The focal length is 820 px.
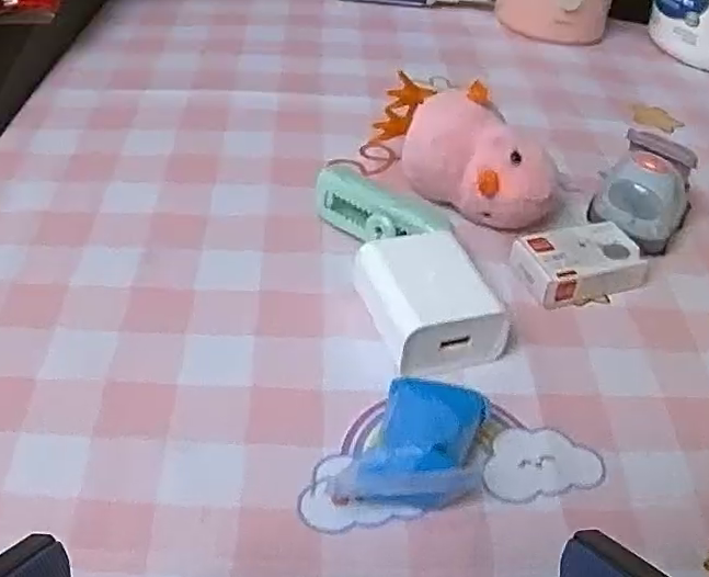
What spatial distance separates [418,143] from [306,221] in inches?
2.54

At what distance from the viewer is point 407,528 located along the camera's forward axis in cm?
25.8

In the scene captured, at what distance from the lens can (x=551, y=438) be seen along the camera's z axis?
29.2 centimetres

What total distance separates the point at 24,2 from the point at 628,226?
38.9 centimetres

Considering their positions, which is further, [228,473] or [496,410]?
[496,410]

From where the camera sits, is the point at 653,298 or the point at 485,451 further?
the point at 653,298

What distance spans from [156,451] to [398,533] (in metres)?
0.088

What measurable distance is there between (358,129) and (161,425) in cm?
23.5

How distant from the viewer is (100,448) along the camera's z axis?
273mm

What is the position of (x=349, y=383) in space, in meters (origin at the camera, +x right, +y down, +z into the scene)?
(-0.002, 0.036, 0.307)

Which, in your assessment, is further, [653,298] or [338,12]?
[338,12]

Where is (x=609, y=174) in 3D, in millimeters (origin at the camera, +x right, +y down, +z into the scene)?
(123, -56, 382)

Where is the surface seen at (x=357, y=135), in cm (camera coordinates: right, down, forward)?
(0.2, -8.5, 45.4)

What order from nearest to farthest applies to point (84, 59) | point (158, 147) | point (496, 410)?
point (496, 410) < point (158, 147) < point (84, 59)

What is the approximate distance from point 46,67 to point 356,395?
0.346m

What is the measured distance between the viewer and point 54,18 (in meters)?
0.485

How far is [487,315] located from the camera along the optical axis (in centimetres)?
30.4

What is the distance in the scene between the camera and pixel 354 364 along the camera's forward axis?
0.315 metres

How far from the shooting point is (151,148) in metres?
0.429

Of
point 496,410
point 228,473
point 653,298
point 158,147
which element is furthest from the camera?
point 158,147

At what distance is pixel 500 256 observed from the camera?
0.376 m

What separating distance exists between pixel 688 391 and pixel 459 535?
12.6cm

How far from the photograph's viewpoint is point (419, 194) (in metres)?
0.409
